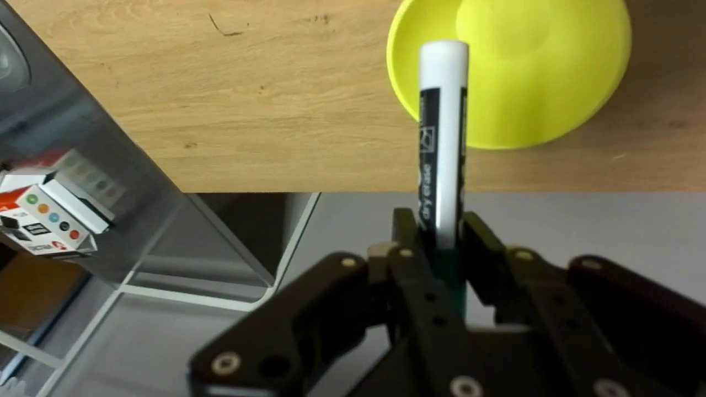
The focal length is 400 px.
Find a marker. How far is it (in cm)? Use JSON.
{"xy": [440, 144], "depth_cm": 14.5}
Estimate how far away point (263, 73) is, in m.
0.473
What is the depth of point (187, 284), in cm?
113.8
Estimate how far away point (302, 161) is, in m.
0.580
